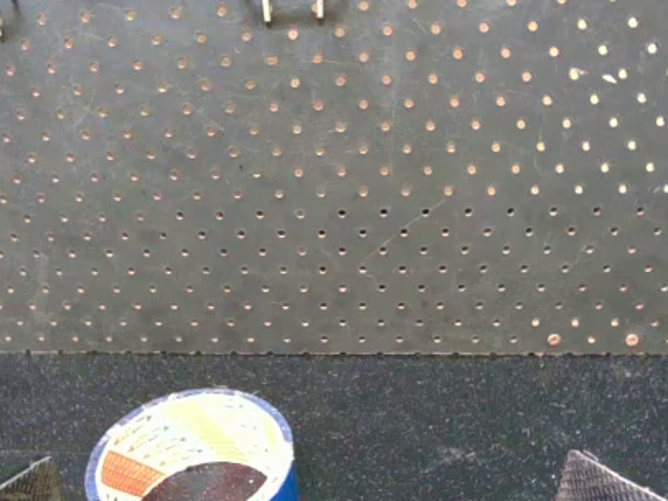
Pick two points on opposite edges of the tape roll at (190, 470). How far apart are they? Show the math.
True size ≈ 8.8 cm
Edges: (86, 488), (296, 488)
Size in pixels = 296 - 86 = 210 px
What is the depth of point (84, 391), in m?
0.358
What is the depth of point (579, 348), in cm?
35.9
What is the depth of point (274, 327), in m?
0.372
